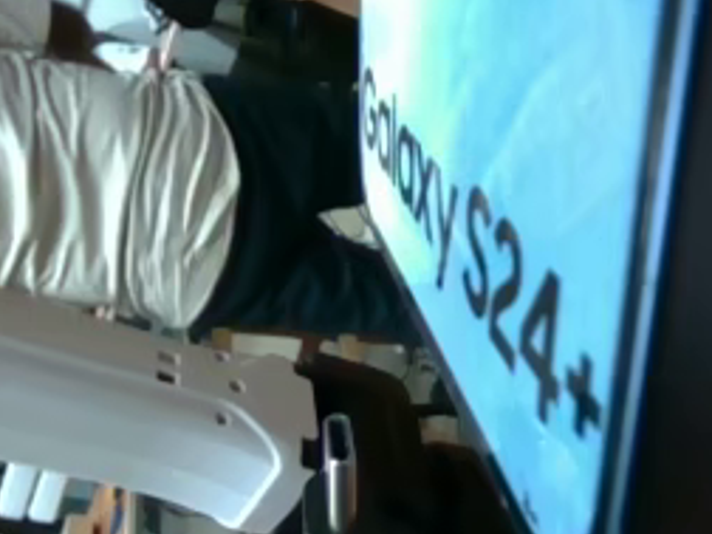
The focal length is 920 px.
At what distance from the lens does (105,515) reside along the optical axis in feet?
6.215

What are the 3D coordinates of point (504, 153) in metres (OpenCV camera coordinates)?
(0.011, -0.008, 0.068)

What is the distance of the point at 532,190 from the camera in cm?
6.3

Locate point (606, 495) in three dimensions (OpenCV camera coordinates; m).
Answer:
(0.014, 0.013, 0.052)

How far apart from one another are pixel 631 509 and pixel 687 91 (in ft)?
0.075

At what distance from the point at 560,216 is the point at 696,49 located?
0.016 meters

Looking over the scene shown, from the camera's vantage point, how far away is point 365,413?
390mm

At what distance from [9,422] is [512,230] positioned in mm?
312

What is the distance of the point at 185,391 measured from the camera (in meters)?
0.353

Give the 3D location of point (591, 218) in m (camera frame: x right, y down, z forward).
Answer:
(0.014, -0.003, 0.053)

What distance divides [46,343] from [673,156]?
319 mm

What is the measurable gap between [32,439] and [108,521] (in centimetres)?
162.9

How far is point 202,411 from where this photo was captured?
14.05 inches

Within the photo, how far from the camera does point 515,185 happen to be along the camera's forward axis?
66mm

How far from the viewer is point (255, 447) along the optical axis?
0.366 meters

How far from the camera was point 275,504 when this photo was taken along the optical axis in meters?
0.377

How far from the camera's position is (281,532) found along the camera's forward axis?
1.270ft
